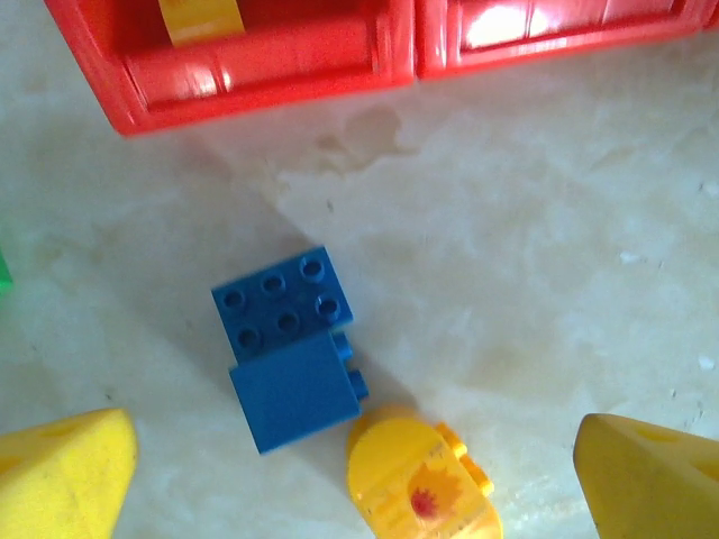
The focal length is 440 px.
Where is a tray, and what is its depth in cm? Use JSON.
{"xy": [248, 67], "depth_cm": 16.5}
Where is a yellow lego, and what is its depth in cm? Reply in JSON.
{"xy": [421, 489], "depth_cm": 14.7}
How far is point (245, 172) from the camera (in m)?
0.20
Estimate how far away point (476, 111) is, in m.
0.20
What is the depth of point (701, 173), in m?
0.20
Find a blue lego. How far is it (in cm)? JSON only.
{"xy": [287, 349], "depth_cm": 15.7}
